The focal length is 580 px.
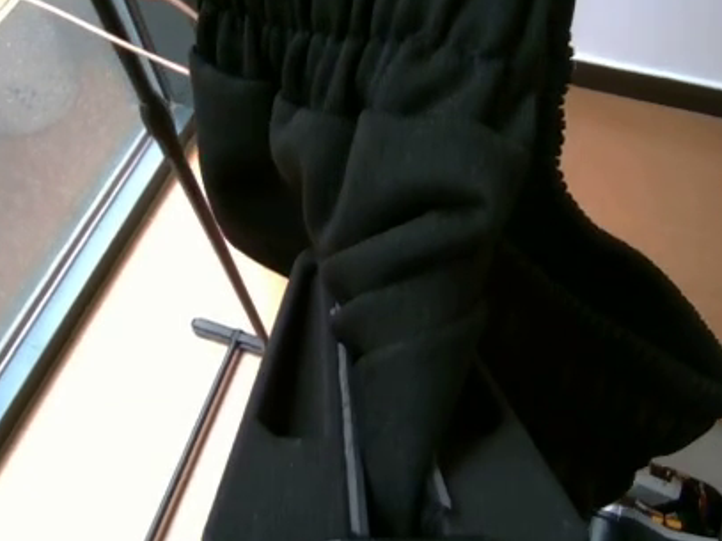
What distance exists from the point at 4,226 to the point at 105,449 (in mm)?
605

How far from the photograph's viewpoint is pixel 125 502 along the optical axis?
117.9cm

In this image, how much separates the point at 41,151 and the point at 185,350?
0.63m

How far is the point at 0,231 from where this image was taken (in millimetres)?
1338

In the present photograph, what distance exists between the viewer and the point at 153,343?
1.34m

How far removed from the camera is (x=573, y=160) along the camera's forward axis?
161.8 cm

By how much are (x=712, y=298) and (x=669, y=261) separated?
12.9 centimetres

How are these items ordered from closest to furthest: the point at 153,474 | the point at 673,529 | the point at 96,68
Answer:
the point at 673,529 < the point at 153,474 < the point at 96,68

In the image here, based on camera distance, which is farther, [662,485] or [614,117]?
[614,117]

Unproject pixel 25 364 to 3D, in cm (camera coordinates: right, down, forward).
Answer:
(-79.8, 22.3, 129.9)

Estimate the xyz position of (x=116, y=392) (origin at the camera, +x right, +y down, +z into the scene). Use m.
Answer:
(-0.569, 0.284, 1.284)

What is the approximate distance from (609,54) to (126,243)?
4.638 feet

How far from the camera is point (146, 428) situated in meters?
1.25

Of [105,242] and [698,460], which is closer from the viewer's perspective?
[698,460]

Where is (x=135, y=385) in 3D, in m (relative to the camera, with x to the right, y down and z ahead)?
(-0.526, 0.269, 1.295)

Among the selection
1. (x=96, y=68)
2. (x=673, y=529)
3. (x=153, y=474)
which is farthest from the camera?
(x=96, y=68)

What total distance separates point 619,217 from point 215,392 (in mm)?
1113

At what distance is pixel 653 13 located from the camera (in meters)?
1.53

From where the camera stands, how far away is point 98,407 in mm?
1267

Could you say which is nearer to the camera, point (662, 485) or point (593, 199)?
point (662, 485)

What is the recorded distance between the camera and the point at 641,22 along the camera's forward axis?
61.34 inches

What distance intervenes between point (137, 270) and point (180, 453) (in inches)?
18.88

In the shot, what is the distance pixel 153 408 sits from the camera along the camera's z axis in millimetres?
1274
